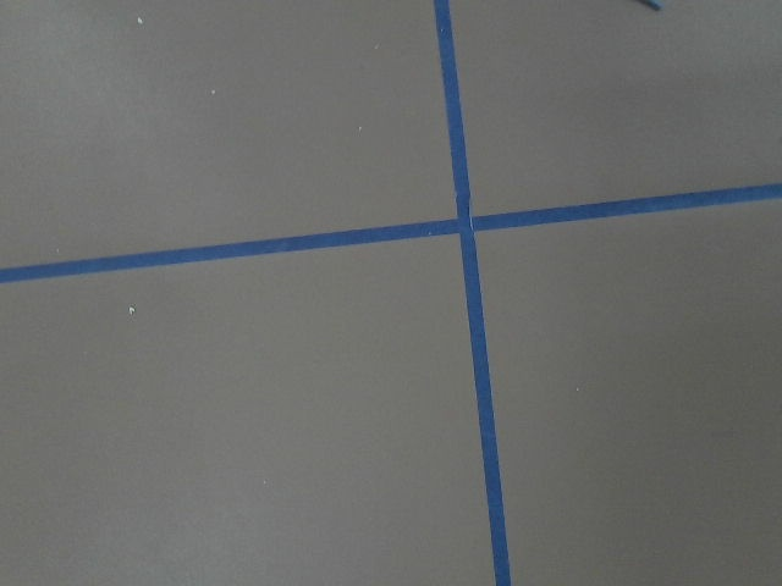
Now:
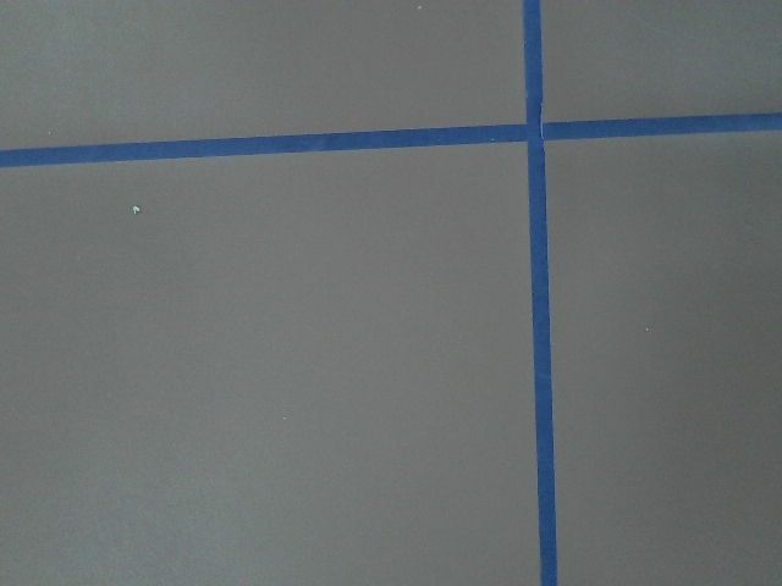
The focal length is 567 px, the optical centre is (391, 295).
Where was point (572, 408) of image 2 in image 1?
[516, 462]
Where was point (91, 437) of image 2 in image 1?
[101, 508]
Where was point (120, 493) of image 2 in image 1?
[128, 556]
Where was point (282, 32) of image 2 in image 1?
[247, 155]
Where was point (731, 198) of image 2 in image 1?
[641, 271]
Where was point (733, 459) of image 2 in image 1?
[664, 502]
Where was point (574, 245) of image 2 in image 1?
[507, 320]
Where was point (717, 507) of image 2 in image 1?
[654, 545]
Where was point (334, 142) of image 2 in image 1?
[295, 244]
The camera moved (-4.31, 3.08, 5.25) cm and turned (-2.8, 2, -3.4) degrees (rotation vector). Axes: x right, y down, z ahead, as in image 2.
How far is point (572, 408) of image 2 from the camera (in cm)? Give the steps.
In image 1: (516, 462)
Lens distortion: small
Corrected for the turn = (516, 462) rotated by (2.8, -2, 3.4) degrees = (485, 438)
Disparity in x = 485 − 572 = -87 px
Pixels from centre = 485 − 391 = 94 px
Depth = (focal length × move right − pixels from centre × move ahead) ÷ disparity = (567 × (-4.31) − 94 × 5.25) ÷ (-87) = (-2443.77 − 493.5) ÷ (-87) = -2937.27 ÷ (-87) = 33.8 cm
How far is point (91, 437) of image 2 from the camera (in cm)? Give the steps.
In image 1: (101, 508)
Lens distortion: small
Corrected for the turn = (101, 508) rotated by (2.8, -2, 3.4) degrees = (69, 463)
Disparity in y = 463 − 437 = 26 px
Pixels from centre = 463 − 295 = 168 px
Depth = (focal length × move down − pixels from centre × move ahead) ÷ disparity = (567 × 3.08 − 168 × 5.25) ÷ 26 = (1746.36 − 882) ÷ 26 = 864.36 ÷ 26 = 33.2 cm
